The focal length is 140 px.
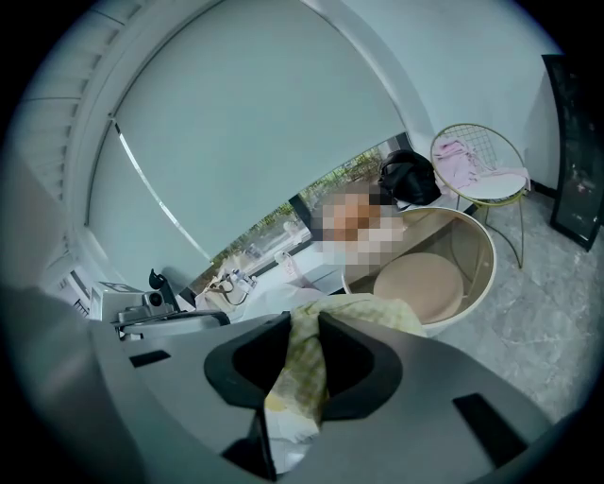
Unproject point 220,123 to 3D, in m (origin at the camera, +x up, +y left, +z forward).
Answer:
(0.722, 0.500, 0.618)

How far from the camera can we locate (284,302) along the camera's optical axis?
2.535 feet

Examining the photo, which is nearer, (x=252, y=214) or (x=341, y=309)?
(x=341, y=309)

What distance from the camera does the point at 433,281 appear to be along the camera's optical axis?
53.3cm

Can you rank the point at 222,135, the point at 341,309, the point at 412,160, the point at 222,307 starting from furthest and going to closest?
the point at 222,307 > the point at 222,135 > the point at 412,160 > the point at 341,309

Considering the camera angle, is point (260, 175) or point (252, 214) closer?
point (260, 175)

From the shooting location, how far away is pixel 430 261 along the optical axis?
1.994 ft

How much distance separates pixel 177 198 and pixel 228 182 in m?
0.45

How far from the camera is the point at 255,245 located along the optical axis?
1.48 metres

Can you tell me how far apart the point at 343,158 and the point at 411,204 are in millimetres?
482

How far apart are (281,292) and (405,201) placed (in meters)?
0.92

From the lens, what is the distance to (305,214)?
95.1 centimetres

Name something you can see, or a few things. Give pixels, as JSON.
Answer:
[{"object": "yellow cloth", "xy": [305, 367]}]

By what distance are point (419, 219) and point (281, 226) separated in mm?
1179

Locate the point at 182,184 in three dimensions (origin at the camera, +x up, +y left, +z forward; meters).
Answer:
(0.416, 0.848, 0.766)

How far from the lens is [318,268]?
0.88 m

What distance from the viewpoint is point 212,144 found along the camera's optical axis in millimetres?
672

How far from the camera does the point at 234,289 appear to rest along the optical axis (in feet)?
3.52
